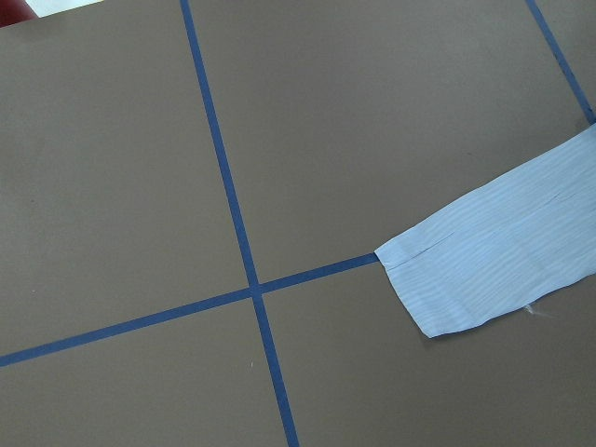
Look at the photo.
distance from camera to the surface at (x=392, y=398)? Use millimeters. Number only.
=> 405
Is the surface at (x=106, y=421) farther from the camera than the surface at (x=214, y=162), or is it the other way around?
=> surface at (x=214, y=162)
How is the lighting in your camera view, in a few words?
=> fairly dim but clear
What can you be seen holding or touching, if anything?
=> nothing visible
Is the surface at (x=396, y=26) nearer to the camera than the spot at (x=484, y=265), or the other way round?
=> spot at (x=484, y=265)
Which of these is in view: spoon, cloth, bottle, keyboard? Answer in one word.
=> cloth
